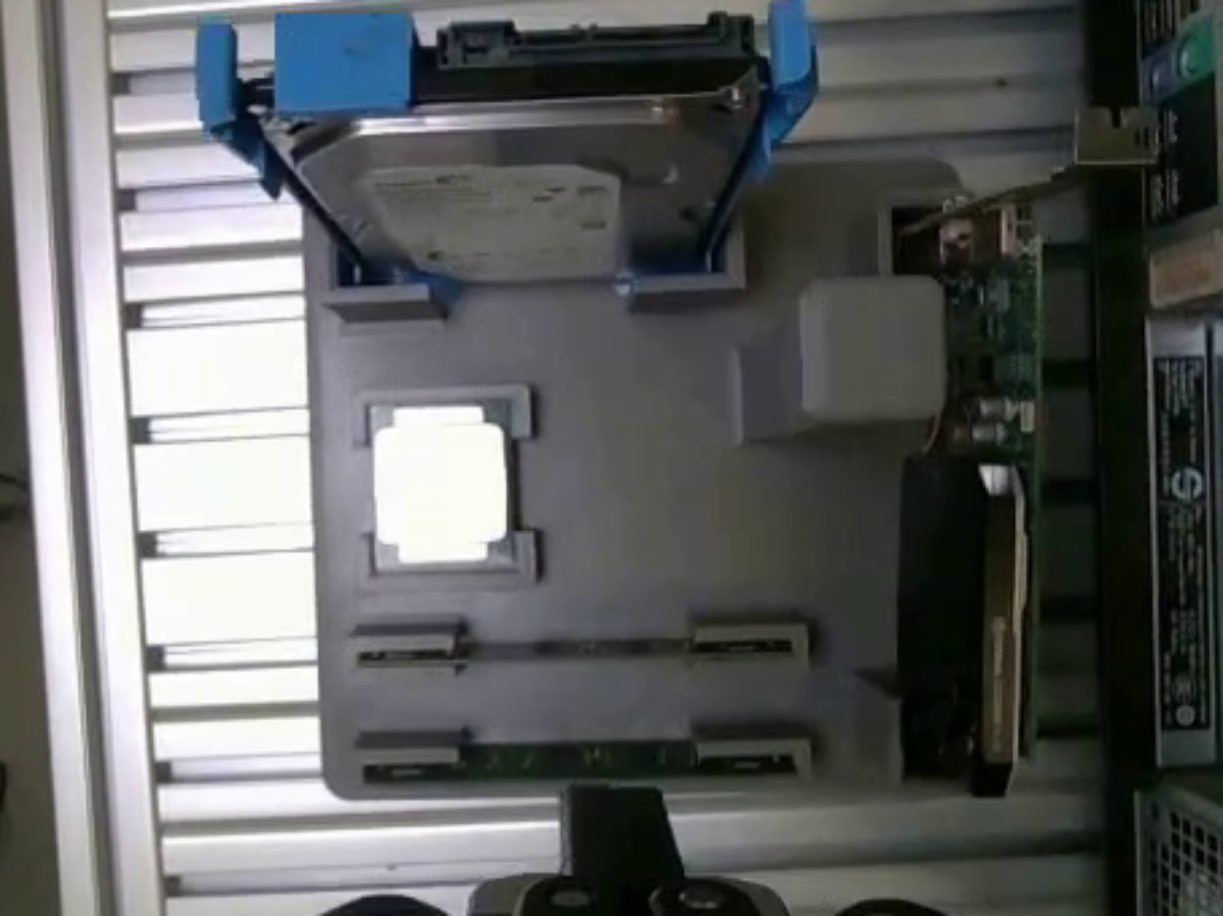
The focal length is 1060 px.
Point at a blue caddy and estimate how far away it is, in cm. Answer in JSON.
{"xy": [300, 66], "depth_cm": 20.1}
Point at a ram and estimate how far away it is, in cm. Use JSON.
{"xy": [577, 755], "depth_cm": 35.0}
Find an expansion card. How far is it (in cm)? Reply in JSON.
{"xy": [984, 354], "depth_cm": 28.6}
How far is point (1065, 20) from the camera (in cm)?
35.0
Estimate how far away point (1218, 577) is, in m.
0.330
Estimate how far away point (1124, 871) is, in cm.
34.9
